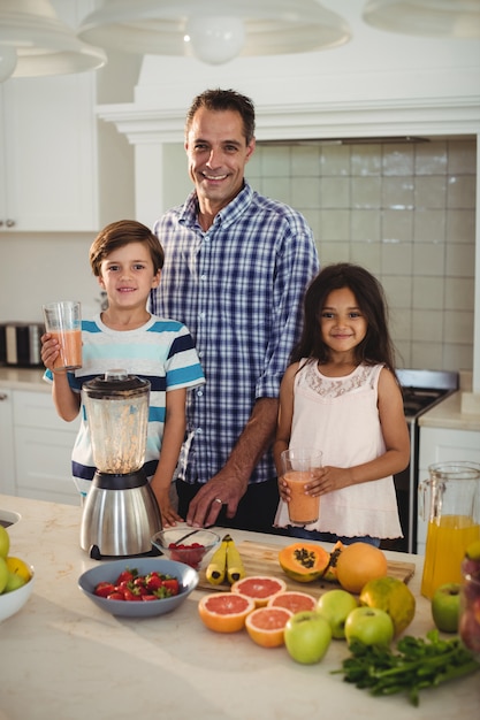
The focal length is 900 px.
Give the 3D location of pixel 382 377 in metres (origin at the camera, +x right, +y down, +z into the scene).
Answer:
(0.34, 0.04, 2.14)

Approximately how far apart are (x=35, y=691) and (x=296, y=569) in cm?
51

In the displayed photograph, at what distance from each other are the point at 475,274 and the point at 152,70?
140 cm

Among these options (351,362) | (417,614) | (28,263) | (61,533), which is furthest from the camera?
(28,263)

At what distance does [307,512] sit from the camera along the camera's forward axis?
1814 millimetres

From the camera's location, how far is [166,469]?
2020 millimetres

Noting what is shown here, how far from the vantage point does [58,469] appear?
3.74 meters

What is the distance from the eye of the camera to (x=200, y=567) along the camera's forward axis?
1641 mm

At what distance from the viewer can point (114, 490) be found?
168 centimetres

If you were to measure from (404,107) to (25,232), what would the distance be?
6.90 ft

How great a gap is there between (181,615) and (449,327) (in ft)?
7.89

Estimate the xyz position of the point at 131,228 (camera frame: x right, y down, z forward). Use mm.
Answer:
(-256, -312, 2123)

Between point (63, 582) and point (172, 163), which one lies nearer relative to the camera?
point (63, 582)

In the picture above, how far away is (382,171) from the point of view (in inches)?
143

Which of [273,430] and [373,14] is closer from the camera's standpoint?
[373,14]

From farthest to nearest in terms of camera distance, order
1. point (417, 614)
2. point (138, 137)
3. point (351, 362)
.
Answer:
point (138, 137) > point (351, 362) > point (417, 614)

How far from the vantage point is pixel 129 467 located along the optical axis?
174 cm

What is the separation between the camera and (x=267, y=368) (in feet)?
7.43

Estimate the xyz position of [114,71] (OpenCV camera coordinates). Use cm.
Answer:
(-53, -121, 377)

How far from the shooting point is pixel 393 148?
3596 mm

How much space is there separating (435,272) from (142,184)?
1223 mm

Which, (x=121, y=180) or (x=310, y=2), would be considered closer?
(x=310, y=2)

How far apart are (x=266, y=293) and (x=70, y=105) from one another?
190 centimetres
